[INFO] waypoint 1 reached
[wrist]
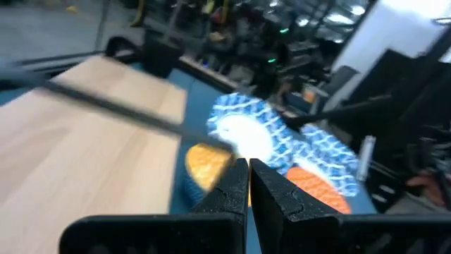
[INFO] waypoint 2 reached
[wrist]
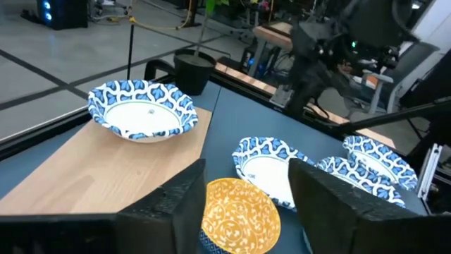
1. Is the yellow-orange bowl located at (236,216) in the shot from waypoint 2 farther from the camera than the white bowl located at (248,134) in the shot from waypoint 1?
no
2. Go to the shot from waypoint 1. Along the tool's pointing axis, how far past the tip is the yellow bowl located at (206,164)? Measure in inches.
about 8.5 in
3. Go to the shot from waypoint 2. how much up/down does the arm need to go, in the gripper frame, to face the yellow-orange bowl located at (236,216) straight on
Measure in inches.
down by 7.6 in
